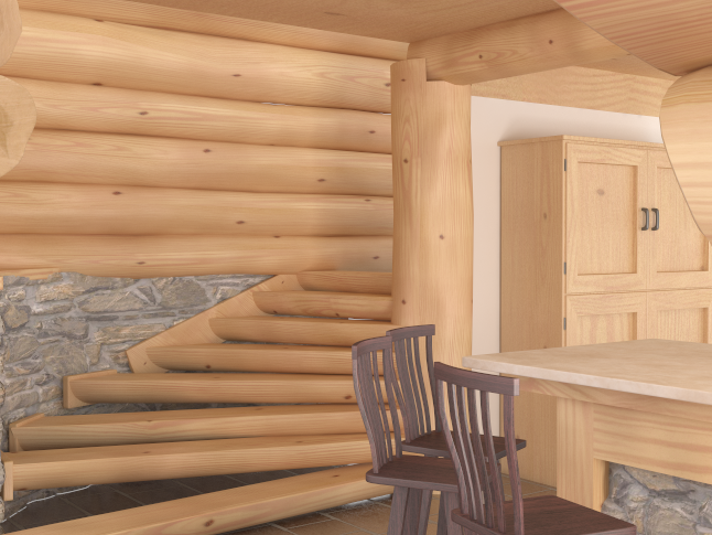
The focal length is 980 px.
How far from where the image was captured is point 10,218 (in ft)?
20.2

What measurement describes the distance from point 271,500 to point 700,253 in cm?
406

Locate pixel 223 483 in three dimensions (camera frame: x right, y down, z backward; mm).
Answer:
(-925, 1501, -6779)

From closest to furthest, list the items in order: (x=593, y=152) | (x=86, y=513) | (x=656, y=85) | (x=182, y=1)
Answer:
(x=182, y=1)
(x=86, y=513)
(x=593, y=152)
(x=656, y=85)

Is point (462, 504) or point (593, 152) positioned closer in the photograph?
point (462, 504)

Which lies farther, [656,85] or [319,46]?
[656,85]

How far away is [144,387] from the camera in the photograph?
6.45 meters

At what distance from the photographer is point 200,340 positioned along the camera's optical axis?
7.13m

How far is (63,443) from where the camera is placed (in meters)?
5.93

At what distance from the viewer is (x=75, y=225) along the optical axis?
6449mm

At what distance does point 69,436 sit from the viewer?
5.91m

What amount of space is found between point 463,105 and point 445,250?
0.98 meters

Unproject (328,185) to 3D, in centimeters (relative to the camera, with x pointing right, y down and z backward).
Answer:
(-22, -65, -773)

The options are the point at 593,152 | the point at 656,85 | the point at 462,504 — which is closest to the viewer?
the point at 462,504

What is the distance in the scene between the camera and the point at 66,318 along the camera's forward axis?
254 inches

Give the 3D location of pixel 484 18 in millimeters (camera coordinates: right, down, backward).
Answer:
(775, -1510, -5954)

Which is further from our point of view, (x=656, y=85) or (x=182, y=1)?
(x=656, y=85)

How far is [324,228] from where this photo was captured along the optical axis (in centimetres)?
772

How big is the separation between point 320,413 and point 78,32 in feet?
9.75

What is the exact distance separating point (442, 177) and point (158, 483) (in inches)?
113

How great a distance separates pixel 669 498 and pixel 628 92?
5.37 metres

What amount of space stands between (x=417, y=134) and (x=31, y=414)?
10.3 feet

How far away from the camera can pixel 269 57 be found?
23.9 feet
